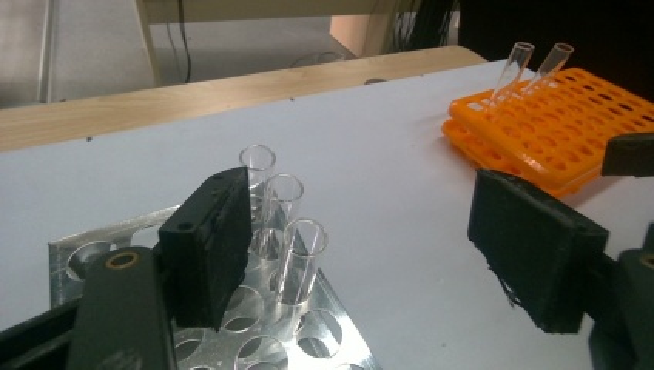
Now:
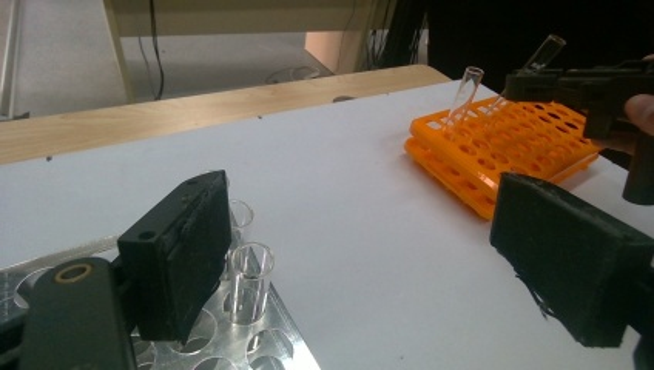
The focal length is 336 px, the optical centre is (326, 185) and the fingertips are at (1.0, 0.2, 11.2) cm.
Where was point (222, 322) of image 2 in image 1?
[269, 302]
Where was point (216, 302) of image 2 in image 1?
[262, 281]
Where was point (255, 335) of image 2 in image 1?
[299, 315]
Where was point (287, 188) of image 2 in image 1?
[323, 170]
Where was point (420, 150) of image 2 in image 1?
[458, 132]
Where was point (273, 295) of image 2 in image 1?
[319, 275]
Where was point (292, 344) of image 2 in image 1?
[340, 325]
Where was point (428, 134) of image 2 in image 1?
[468, 116]
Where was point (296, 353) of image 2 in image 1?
[345, 335]
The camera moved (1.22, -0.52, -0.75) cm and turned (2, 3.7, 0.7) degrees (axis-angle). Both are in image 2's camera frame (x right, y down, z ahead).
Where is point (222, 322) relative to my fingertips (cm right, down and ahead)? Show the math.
Match in image 1: (269, 302)
Lens distortion: small
Corrected for the turn = (269, 302) rotated by (-2, -3.7, -0.7) degrees = (247, 318)
Shift in x = 247 - 222 = 25 px
Pixels from centre = 247 - 326 = -79 px
Depth = (focal length * move right - pixels from centre * move ahead) / shift = (336 * 1.22 - (-79) * (-0.75)) / 25 = (409.92 - 59.25) / 25 = 350.67 / 25 = 14.0 cm
Right of the camera = (x - centre x) * depth / focal length = (222 - 326) * 14.0 / 336 = -4.3 cm
Down from the camera = (y - centre y) * depth / focal length = (322 - 185) * 14.0 / 336 = 5.7 cm
Offset = (right, down, depth) - fingertips = (-4.3, 5.7, 14.0) - (1.0, 0.2, 11.2) = (-5.3, 5.5, 2.8) cm
Between the fingers? no
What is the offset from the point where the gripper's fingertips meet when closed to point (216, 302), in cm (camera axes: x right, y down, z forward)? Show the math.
Match in image 1: (262, 281)
Lens distortion: small
Corrected for the turn = (262, 281) rotated by (-2, -3.7, -0.7) degrees = (240, 296)
Shift in x = 240 - 216 = 24 px
Pixels from centre = 240 - 326 = -86 px
Depth = (focal length * move right - pixels from centre * move ahead) / shift = (336 * 1.22 - (-86) * (-0.75)) / 24 = (409.92 - 64.5) / 24 = 345.42 / 24 = 14.4 cm
Right of the camera = (x - centre x) * depth / focal length = (216 - 326) * 14.4 / 336 = -4.7 cm
Down from the camera = (y - centre y) * depth / focal length = (302 - 185) * 14.4 / 336 = 5.0 cm
Offset = (right, down, depth) - fingertips = (-4.7, 5.0, 14.4) - (1.0, 0.2, 11.2) = (-5.7, 4.8, 3.2) cm
Between the fingers? no
